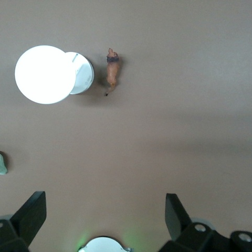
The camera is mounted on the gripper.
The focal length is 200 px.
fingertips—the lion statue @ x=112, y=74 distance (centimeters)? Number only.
44.7

